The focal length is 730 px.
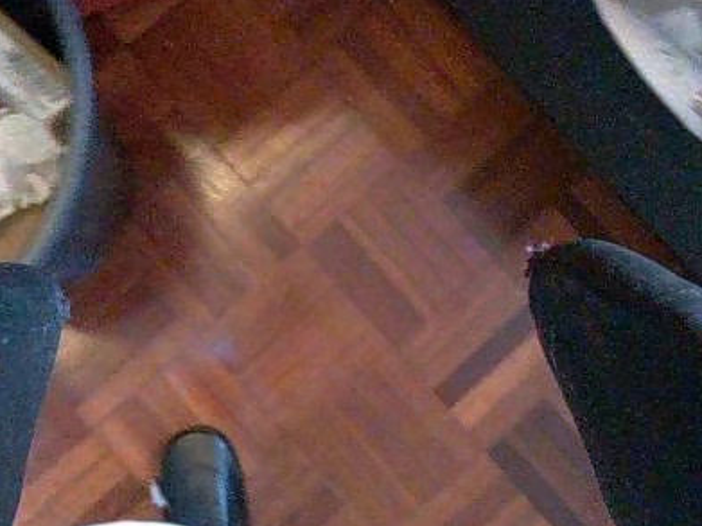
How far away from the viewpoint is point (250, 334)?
2.023 ft

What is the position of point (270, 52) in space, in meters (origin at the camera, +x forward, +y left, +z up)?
(0.624, 0.072, 0.185)

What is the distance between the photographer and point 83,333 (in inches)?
23.70

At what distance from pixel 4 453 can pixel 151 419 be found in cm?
55.4

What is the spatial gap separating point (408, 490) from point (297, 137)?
0.318 meters

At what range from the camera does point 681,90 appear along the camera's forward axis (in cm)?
43.7

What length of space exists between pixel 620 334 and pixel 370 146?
55.8 cm

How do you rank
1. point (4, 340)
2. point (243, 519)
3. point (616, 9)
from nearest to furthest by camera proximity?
point (4, 340)
point (616, 9)
point (243, 519)

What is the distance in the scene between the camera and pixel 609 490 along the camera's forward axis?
0.088 metres

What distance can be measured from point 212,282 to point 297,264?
74 millimetres

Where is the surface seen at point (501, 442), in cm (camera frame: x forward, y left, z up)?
(63.3, -12.7, -15.3)

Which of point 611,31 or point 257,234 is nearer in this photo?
point 611,31

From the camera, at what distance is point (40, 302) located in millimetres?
90

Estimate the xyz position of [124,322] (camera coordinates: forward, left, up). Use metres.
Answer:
(0.606, 0.195, -0.050)

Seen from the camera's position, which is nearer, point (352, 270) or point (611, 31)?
point (611, 31)

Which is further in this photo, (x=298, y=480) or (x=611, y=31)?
(x=298, y=480)

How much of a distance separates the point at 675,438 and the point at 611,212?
1.982ft

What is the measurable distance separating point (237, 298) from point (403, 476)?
20.7cm

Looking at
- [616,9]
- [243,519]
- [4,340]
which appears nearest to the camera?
[4,340]

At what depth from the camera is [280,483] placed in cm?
61.5

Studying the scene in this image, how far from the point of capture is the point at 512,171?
0.638 meters

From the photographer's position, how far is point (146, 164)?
0.611 metres

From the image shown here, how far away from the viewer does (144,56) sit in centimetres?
61.1
